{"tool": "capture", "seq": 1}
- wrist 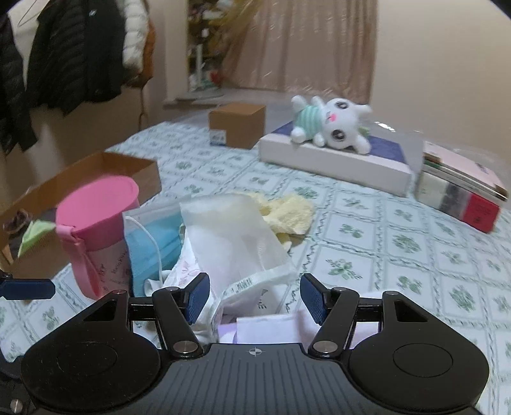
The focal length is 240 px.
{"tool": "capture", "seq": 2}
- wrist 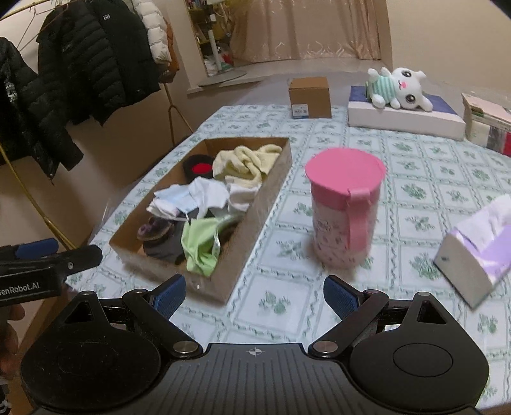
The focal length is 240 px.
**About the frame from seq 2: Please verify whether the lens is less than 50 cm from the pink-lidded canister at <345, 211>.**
Yes.

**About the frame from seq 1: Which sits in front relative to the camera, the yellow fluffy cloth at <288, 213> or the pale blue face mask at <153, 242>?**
Looking at the yellow fluffy cloth at <288, 213> and the pale blue face mask at <153, 242>, what sits nearer the lens is the pale blue face mask.

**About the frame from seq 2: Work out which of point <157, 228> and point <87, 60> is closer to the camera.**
In the comparison between point <157, 228> and point <87, 60>, the closer to the camera is point <157, 228>.

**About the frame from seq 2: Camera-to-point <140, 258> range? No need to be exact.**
Point <140, 258> has a depth from the camera of 32 cm.

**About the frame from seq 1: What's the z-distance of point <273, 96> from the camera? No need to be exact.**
Point <273, 96> sits 172 cm from the camera.

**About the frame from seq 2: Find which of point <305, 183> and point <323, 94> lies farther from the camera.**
Comparing point <323, 94> and point <305, 183>, the more distant object is point <323, 94>.

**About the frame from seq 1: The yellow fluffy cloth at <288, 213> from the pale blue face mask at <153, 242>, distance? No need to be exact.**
The distance separating the yellow fluffy cloth at <288, 213> and the pale blue face mask at <153, 242> is roughly 19 cm.

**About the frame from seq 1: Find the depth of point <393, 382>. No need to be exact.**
As far as I can tell, point <393, 382> is 4 cm from the camera.

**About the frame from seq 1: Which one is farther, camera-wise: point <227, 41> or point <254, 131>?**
In terms of distance to the camera, between point <227, 41> and point <254, 131> the larger belongs to point <227, 41>.

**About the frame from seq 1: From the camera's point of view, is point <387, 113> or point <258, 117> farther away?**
Checking point <258, 117> against point <387, 113>, the farther from the camera turns out to be point <387, 113>.

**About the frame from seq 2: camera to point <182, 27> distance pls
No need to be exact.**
As far as I can tell, point <182, 27> is 135 cm from the camera.

